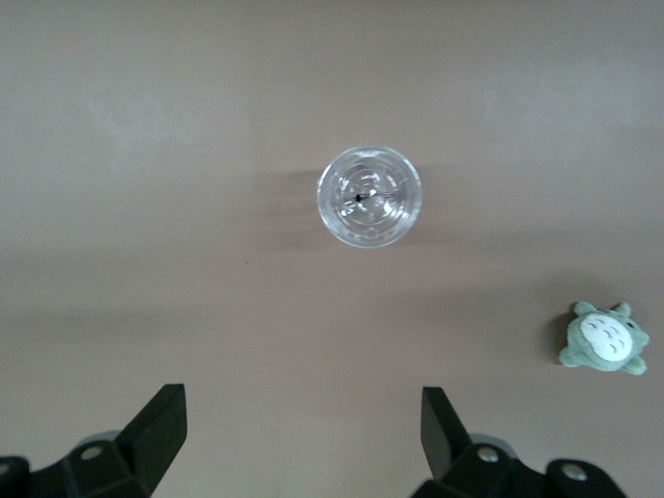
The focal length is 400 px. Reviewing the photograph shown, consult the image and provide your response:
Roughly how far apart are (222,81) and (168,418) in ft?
1.472

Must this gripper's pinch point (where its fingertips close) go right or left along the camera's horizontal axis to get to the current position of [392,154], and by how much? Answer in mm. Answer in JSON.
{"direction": "right", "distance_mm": 65}

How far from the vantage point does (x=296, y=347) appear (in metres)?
0.568

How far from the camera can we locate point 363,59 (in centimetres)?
48.5

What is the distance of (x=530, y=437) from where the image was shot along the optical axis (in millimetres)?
607

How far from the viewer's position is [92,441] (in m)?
0.121

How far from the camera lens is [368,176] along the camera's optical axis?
0.382 m

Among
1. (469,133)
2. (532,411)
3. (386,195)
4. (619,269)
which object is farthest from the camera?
(532,411)

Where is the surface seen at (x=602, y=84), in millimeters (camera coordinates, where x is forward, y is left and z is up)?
(494, -333, 207)

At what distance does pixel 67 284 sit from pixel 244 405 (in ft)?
0.975

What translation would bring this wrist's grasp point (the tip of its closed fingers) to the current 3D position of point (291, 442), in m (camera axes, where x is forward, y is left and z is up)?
(0.441, 0.055, -0.231)

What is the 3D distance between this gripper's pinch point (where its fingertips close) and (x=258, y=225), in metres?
0.387

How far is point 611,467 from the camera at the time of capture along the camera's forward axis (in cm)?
62.0

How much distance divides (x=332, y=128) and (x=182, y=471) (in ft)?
1.832

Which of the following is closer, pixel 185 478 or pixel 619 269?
pixel 619 269

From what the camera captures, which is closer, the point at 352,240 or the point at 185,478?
the point at 352,240

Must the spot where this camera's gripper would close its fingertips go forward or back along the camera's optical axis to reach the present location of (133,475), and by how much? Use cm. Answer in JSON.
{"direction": "back", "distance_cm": 5.1}

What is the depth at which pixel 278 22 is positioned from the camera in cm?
47.5

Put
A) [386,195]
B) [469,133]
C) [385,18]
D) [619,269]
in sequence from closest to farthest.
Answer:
[386,195] → [385,18] → [469,133] → [619,269]

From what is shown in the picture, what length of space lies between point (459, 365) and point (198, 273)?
15.35 inches

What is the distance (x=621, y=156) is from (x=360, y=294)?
384mm

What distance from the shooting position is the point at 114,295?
21.58 inches

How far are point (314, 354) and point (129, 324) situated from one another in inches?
10.37

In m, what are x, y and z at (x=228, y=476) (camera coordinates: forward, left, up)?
(0.618, 0.164, -0.351)

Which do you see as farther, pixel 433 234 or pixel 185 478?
pixel 185 478

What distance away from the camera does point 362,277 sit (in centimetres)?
54.6

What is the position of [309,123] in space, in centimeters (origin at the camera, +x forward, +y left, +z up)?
(50.1, 3.1, 15.8)
